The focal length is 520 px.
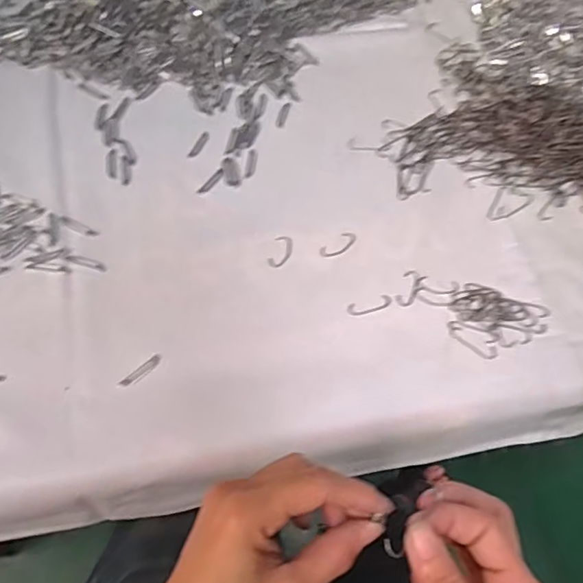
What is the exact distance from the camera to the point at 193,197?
45.9 centimetres

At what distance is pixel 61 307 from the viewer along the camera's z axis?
0.416 meters

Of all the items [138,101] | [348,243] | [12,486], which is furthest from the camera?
[138,101]

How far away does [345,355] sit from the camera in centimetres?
41.2

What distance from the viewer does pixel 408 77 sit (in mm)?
529

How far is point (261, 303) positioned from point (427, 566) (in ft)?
0.781

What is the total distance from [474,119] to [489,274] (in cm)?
16.5

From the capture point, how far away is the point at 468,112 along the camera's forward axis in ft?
1.663

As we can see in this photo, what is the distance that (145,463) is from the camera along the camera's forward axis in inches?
14.69

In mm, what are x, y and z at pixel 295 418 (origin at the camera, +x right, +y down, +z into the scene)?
(3, 95, 393)

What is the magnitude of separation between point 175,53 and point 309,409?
366 millimetres

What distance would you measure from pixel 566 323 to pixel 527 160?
160mm

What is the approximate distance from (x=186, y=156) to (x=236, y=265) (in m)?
0.120

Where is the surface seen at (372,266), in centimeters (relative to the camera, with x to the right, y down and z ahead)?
(6.8, -2.1, 44.2)

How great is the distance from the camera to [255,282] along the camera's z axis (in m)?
0.432

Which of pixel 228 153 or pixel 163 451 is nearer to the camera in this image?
pixel 163 451

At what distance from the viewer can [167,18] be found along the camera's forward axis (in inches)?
20.53

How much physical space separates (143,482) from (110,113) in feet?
1.090

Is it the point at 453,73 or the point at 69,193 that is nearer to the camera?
the point at 69,193

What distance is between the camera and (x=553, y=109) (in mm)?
498

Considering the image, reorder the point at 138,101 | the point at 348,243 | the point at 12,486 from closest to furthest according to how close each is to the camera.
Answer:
1. the point at 12,486
2. the point at 348,243
3. the point at 138,101

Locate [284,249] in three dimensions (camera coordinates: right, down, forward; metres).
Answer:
(-0.006, -0.036, 0.445)

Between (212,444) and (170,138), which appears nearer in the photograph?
(212,444)
